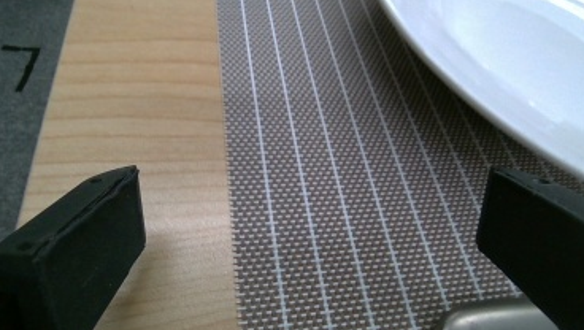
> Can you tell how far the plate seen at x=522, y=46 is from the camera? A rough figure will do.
17 centimetres
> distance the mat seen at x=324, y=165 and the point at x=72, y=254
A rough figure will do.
9 centimetres
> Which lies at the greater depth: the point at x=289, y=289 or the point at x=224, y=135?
the point at x=224, y=135
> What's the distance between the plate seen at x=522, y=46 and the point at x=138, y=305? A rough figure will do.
20 centimetres
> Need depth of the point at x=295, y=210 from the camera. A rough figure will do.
12 centimetres
